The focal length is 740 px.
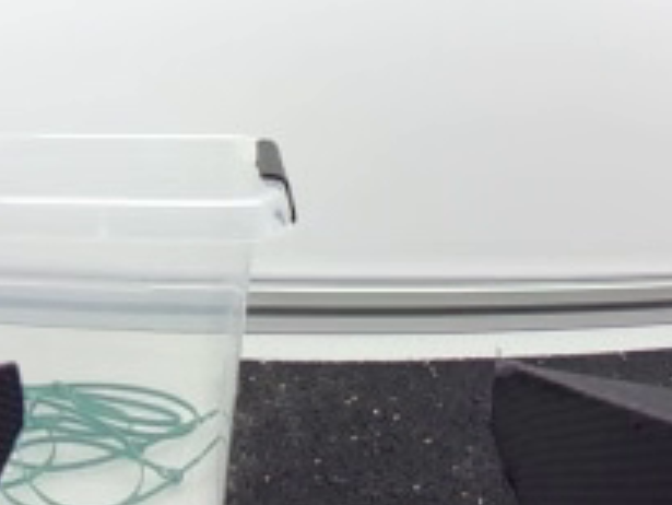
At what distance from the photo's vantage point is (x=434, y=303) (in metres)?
0.623

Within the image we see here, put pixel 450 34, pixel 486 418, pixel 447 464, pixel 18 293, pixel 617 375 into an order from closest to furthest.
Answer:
pixel 18 293
pixel 447 464
pixel 486 418
pixel 617 375
pixel 450 34

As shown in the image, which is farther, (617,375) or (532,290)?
(532,290)

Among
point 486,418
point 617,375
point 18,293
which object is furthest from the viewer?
point 617,375

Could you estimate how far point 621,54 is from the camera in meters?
0.627

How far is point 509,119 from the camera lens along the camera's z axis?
2.078ft

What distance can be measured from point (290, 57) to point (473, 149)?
0.583 feet

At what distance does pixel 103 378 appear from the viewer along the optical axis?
0.316m

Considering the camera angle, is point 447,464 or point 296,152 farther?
point 296,152

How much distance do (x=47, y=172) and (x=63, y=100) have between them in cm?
17.5

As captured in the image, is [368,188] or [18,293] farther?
[368,188]

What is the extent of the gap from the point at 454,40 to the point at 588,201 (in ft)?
0.644

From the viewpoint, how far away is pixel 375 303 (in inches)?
24.30

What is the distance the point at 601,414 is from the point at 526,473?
0.024 metres

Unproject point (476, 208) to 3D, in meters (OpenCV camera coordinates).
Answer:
(0.126, -0.038, 0.653)

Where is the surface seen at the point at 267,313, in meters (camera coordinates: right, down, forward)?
(-0.056, 0.050, 0.610)

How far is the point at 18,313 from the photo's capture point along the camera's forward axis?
0.967ft

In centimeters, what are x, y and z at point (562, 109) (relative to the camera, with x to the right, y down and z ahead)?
(20.4, -12.4, 63.6)

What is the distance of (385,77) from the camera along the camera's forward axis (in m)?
0.611

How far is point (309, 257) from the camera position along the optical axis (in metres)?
0.649

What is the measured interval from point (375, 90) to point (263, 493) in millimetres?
362

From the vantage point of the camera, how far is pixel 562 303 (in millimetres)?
639

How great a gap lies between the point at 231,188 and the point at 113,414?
172 mm
